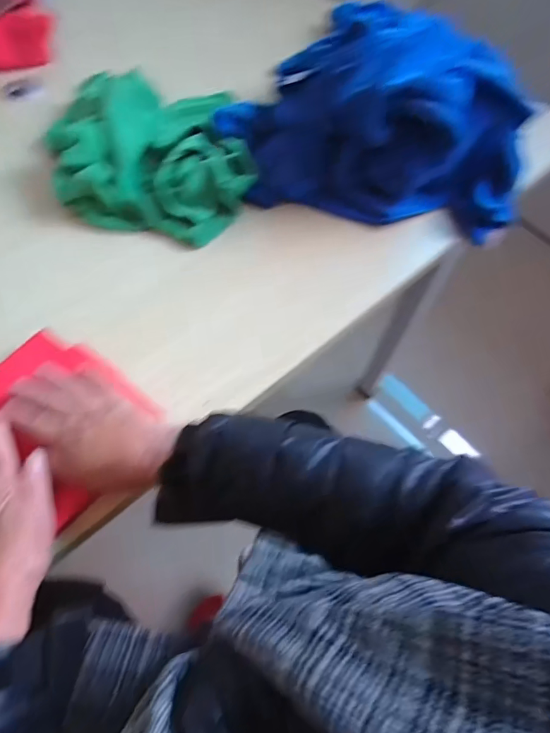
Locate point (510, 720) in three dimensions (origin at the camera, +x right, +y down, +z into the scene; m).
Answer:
(0.077, 0.116, 0.148)

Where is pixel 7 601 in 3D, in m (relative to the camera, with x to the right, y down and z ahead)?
(-0.187, 0.164, 0.305)

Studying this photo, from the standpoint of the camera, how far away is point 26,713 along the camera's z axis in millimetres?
289

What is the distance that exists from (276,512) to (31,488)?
0.202 metres

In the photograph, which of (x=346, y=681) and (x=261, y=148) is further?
(x=261, y=148)

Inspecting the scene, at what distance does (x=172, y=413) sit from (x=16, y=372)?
16.2 cm

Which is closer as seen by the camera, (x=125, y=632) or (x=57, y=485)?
(x=57, y=485)

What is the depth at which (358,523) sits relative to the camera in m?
0.305

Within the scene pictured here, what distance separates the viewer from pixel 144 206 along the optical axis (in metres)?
0.573

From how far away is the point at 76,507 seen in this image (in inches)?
14.54

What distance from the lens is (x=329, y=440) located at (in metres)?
0.323

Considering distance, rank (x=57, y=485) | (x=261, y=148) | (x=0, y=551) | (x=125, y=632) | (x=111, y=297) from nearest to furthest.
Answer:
1. (x=0, y=551)
2. (x=57, y=485)
3. (x=125, y=632)
4. (x=111, y=297)
5. (x=261, y=148)

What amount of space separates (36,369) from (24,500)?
0.139 metres

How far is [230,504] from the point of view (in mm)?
324

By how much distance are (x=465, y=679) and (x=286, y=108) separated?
25.33 inches

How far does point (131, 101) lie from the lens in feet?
2.076

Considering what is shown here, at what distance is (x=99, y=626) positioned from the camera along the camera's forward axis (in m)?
0.483

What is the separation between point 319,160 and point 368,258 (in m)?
0.155

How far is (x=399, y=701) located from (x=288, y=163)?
608 millimetres

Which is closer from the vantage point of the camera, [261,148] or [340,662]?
[340,662]

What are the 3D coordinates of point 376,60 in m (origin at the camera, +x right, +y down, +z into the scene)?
(0.126, -0.381, 0.533)

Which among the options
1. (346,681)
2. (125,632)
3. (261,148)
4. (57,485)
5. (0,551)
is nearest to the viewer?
(346,681)

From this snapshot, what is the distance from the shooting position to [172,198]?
57.4cm
